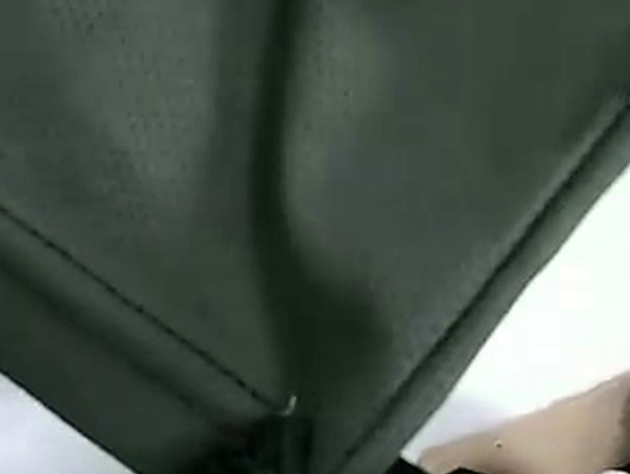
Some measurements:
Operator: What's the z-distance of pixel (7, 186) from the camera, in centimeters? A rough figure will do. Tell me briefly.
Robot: The distance from the camera to pixel (7, 186) is 14 cm.
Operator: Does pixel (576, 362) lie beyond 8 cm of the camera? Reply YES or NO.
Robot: YES.
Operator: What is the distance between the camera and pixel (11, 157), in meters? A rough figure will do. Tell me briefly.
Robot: The distance from the camera to pixel (11, 157) is 0.14 m.
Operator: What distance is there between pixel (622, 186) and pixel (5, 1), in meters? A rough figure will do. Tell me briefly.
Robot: The distance of pixel (622, 186) from pixel (5, 1) is about 0.10 m.
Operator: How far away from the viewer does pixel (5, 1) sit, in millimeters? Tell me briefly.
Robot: The estimated depth of pixel (5, 1) from the camera is 128 mm.
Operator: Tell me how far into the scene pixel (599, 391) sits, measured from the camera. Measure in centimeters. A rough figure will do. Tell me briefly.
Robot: The z-distance from the camera to pixel (599, 391) is 19 cm.
